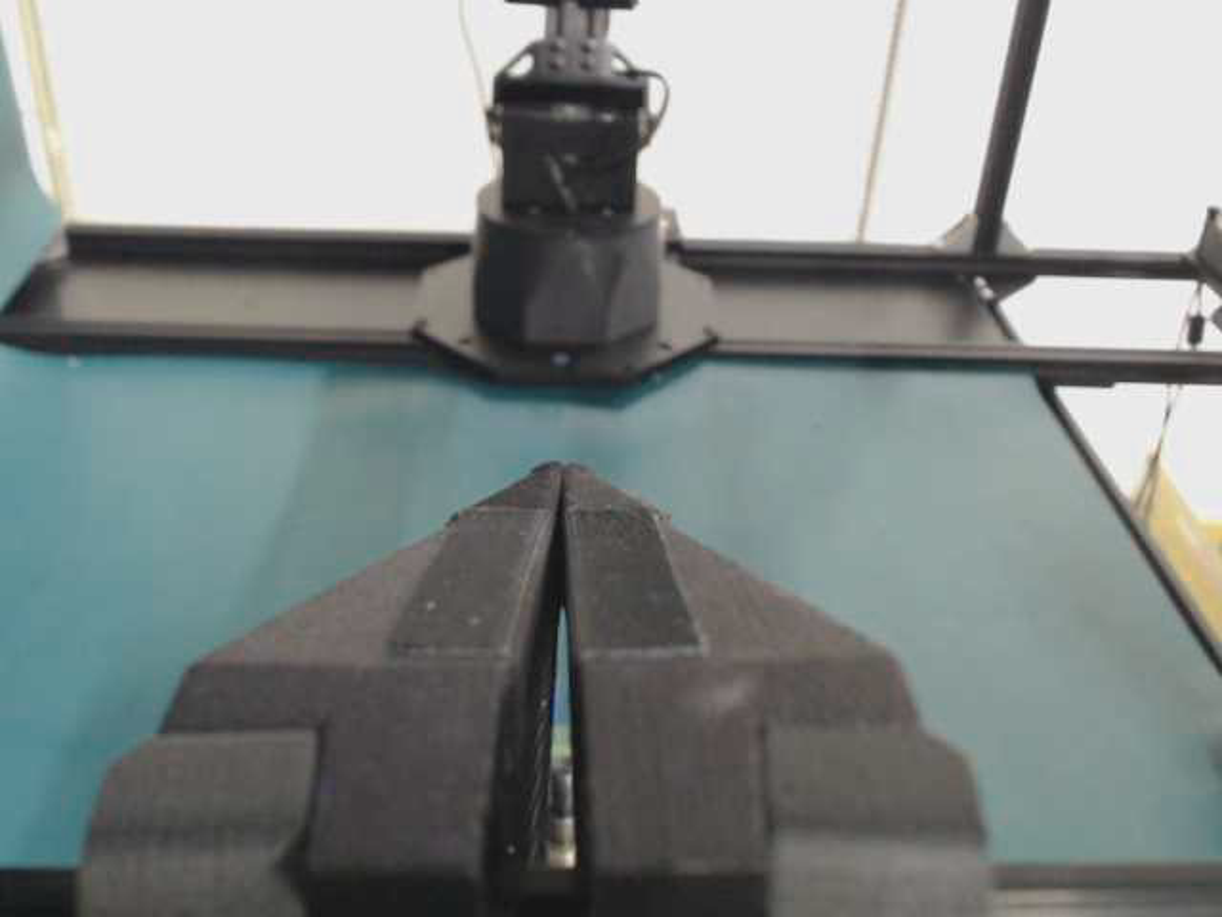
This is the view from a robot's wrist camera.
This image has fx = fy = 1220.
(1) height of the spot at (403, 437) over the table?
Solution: Approximately 0.0 centimeters.
